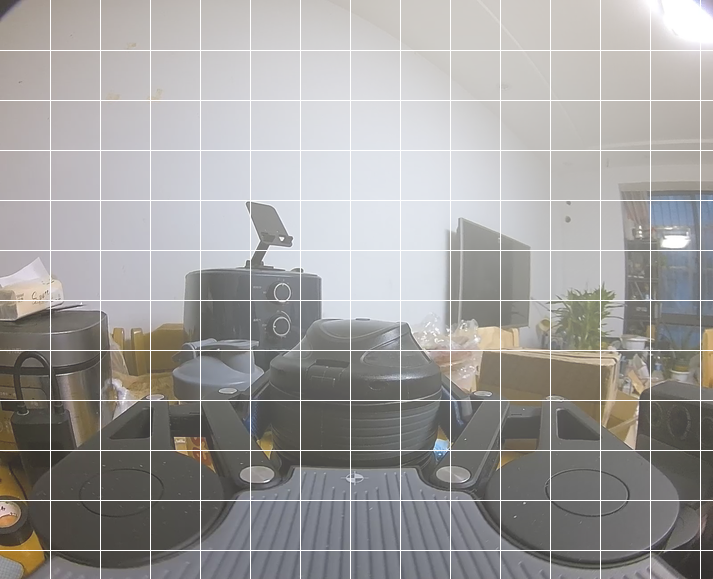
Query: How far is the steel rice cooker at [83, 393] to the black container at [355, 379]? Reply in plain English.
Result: 16.9 inches or so.
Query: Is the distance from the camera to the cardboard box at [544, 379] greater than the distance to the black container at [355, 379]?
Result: yes
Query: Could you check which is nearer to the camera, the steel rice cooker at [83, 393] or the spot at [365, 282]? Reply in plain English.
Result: The steel rice cooker at [83, 393] is closest.
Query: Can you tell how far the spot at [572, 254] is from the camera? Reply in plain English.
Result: It's 108.6 inches away.
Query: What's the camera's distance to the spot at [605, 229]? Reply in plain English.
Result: 98.0 inches or so.
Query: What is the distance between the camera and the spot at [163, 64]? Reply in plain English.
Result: Maybe 28.2 inches.
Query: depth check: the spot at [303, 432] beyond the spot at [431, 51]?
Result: no
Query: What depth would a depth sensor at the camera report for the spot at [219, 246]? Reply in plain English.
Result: It's 36.0 inches away.
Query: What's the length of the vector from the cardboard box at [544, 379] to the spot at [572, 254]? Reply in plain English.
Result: About 118.9 inches.
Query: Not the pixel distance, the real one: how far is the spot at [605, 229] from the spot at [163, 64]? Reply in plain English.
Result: approx 138.4 inches
